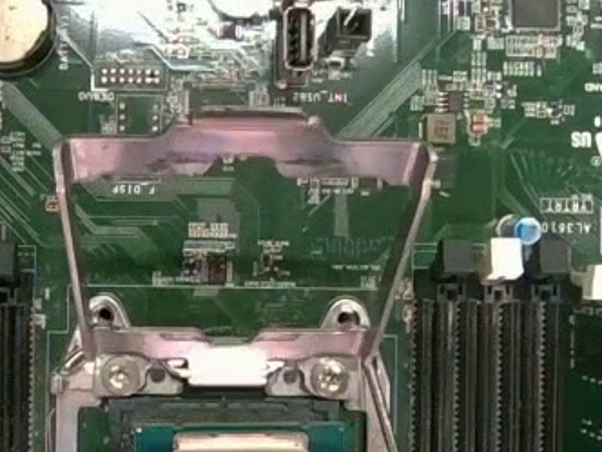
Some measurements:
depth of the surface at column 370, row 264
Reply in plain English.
From where the picture was taken, the surface at column 370, row 264 is about 171 millimetres away.

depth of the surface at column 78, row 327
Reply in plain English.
From where the picture was taken, the surface at column 78, row 327 is about 157 millimetres away.

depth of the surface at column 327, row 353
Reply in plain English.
From where the picture was taken, the surface at column 327, row 353 is about 166 millimetres away.

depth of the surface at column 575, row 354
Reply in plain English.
From where the picture was taken, the surface at column 575, row 354 is about 166 millimetres away.

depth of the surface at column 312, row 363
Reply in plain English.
From where the picture was taken, the surface at column 312, row 363 is about 165 millimetres away.

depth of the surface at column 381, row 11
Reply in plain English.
From where the picture was taken, the surface at column 381, row 11 is about 173 millimetres away.

